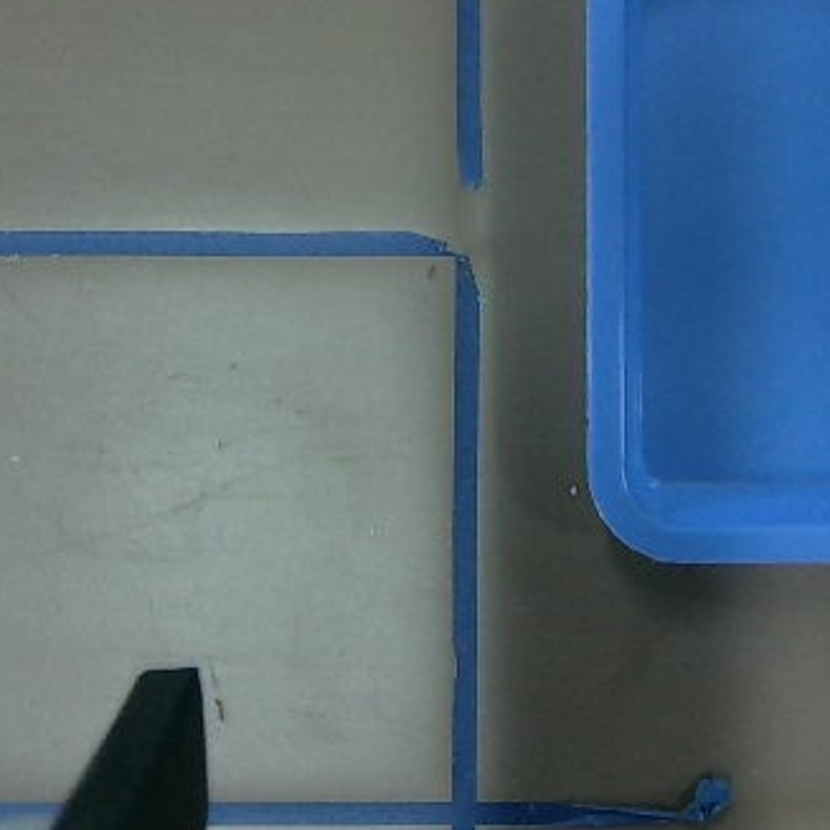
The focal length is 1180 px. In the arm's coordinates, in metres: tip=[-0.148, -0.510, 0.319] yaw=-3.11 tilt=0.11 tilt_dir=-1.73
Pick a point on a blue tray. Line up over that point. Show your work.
Blue tray: pixel (823, 49)
Going straight down, the gripper lands at: (499, 395)
Offset right in the picture ≈ 0.135 m
Offset up in the picture ≈ 0.139 m
Picture right, in the arm's axes = (cos(yaw), sin(yaw)) = (cos(-3.11), sin(-3.11)) = (-1.000, -0.032)
Picture up, in the arm's axes = (-sin(yaw), cos(yaw)) = (0.032, -1.000)
Move = offset right × picture right + offset up × picture up = 0.135 × (-1.000, -0.032) + 0.139 × (0.032, -1.000) = (-0.131, -0.143) m
Target = tip + move = (-0.148, -0.510) + (-0.131, -0.143) = (-0.279, -0.653) m
Length of the move = √((-0.131)² + (-0.143)²) = 0.194 m
Lined up before the move (within 0.02 m)? 0.194 ≥ 0.02, so no
